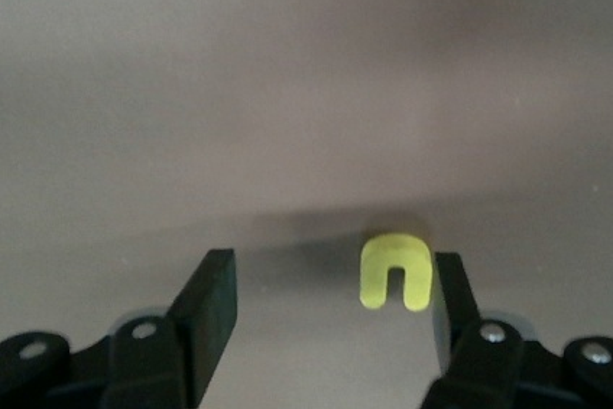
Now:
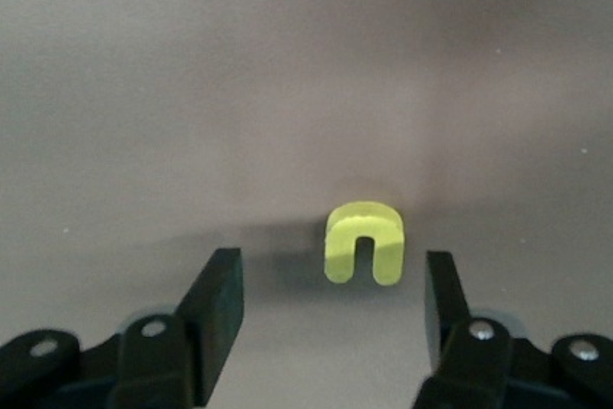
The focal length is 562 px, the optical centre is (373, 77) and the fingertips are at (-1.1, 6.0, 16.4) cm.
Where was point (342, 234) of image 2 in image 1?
[375, 265]
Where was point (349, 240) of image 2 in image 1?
[382, 271]
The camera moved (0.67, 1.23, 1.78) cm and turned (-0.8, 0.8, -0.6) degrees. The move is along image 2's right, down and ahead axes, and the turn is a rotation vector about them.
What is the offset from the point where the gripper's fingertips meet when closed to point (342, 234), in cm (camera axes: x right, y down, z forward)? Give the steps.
Match in image 1: (375, 265)
Lens distortion: small
Without the rotation = (375, 265) rotated by (0.8, -0.8, 0.6) degrees = (365, 256)
Parallax in x = 365 - 342 = 23 px
Pixels from centre = 365 - 373 = -8 px
Depth = (focal length * move right - pixels from centre * move ahead) / parallax = (562 * 0.67 - (-8) * 1.78) / 23 = (376.54 - (-14.24)) / 23 = 390.78 / 23 = 17.0 cm
Right of the camera = (x - centre x) * depth / focal length = (342 - 373) * 17.0 / 562 = -0.9 cm
Down from the camera = (y - centre y) * depth / focal length = (234 - 77) * 17.0 / 562 = 4.7 cm
Offset = (right, down, depth) - fingertips = (-0.9, 4.7, 17.0) - (-1.1, 6.0, 16.4) = (0.2, -1.3, 0.6) cm
Between the fingers? maybe
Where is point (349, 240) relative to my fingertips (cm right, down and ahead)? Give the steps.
Match in image 1: (382, 271)
Lens distortion: small
Without the rotation = (382, 271) rotated by (0.8, -0.8, 0.6) degrees = (372, 262)
Parallax in x = 372 - 349 = 23 px
Pixels from centre = 372 - 373 = -1 px
Depth = (focal length * move right - pixels from centre * move ahead) / parallax = (562 * 0.67 - (-1) * 1.78) / 23 = (376.54 - (-1.78)) / 23 = 378.32 / 23 = 16.4 cm
Right of the camera = (x - centre x) * depth / focal length = (349 - 373) * 16.4 / 562 = -0.7 cm
Down from the camera = (y - centre y) * depth / focal length = (240 - 77) * 16.4 / 562 = 4.8 cm
Offset = (right, down, depth) - fingertips = (-0.7, 4.8, 16.4) - (-1.1, 6.0, 16.4) = (0.4, -1.2, 0.0) cm
Between the fingers? maybe
